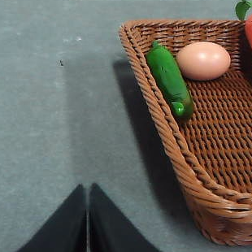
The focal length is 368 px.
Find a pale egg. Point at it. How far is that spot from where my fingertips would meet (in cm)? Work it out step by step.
Where the fingertips would meet: at (91, 194), depth ≈ 12.3 cm
Pale egg: at (203, 59), depth ≈ 42.9 cm
Forward = object depth − fingertip depth = 42.9 − 12.3 = 30.6 cm
Right of the fingertips ≈ 13.3 cm
Down from the fingertips ≈ -8.3 cm
Distance = √(forward² + right² + down²) = √(30.6² + 13.3² + (-8.3)²) = 34.4 cm
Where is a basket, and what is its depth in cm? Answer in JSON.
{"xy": [245, 179], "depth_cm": 30.8}
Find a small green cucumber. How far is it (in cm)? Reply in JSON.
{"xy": [169, 78], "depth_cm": 37.2}
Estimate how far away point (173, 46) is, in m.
0.476
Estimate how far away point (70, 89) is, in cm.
44.3
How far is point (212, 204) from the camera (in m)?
0.214
